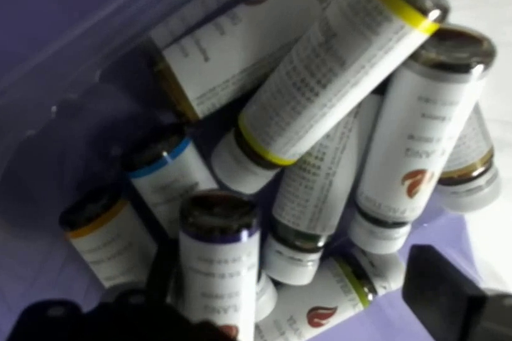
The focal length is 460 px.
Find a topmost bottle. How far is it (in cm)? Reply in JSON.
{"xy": [382, 16], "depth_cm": 10.7}
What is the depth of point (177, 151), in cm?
13.7
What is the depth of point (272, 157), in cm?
14.0
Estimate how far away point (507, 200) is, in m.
0.193
